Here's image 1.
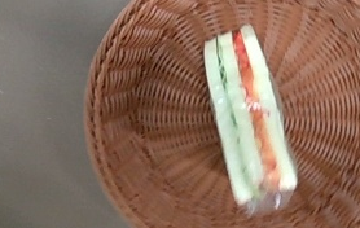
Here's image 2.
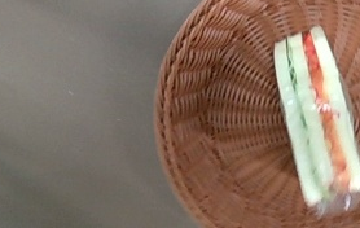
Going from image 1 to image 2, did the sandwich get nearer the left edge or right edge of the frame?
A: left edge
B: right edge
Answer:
B: right edge
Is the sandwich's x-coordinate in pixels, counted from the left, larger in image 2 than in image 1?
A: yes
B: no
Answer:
A: yes
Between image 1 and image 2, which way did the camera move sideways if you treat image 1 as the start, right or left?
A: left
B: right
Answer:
A: left
